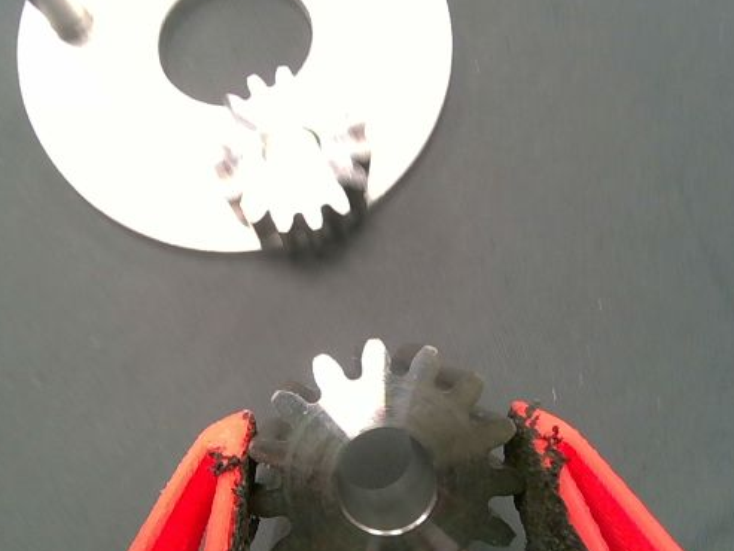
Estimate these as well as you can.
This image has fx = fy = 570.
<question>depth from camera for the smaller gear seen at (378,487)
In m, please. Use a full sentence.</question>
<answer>The range from the camera to the smaller gear seen at (378,487) is 0.09 meters.</answer>
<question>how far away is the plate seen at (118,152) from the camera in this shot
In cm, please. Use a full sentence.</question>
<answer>Looking through the camera, the plate seen at (118,152) is about 18 centimeters away.</answer>
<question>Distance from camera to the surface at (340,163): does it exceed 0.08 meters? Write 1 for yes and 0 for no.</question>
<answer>1</answer>
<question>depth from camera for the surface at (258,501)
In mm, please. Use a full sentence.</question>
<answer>From the lens, the surface at (258,501) is about 84 millimeters away.</answer>
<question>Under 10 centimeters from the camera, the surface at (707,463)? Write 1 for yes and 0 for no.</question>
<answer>0</answer>
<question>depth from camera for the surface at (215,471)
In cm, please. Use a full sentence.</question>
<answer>Looking through the camera, the surface at (215,471) is about 8 centimeters away.</answer>
